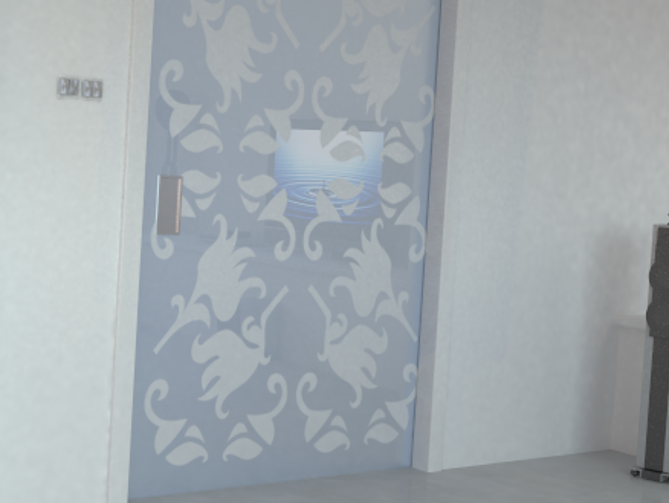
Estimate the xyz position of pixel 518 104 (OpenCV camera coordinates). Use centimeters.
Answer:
(81, -65, 596)

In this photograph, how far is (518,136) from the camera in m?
5.97

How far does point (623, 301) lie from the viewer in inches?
256

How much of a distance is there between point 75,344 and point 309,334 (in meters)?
1.08

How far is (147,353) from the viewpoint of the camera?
16.6ft

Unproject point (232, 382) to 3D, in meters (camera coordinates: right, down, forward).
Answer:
(-0.40, 0.51, 5.29)

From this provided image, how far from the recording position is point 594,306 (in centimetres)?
637

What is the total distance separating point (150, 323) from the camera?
5049 millimetres

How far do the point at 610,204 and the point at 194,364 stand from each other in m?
2.28

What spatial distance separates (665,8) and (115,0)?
295cm

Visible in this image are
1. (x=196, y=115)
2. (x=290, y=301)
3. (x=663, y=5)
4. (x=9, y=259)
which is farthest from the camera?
(x=663, y=5)

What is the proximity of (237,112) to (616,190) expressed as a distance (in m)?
2.10

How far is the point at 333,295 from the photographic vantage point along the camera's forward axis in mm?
5552

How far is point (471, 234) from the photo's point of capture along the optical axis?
19.2 ft

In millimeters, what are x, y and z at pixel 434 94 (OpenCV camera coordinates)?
(428, -673, 5777)

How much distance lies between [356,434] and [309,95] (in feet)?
4.71

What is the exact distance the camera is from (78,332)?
4.77 meters

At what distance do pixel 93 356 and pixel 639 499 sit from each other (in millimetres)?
2313

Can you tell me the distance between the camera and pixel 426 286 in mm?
5817

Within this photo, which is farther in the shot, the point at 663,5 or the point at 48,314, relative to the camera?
the point at 663,5

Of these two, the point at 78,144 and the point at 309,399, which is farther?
the point at 309,399

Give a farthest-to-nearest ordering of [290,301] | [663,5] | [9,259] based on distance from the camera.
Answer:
[663,5], [290,301], [9,259]

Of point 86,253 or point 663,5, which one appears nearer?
point 86,253
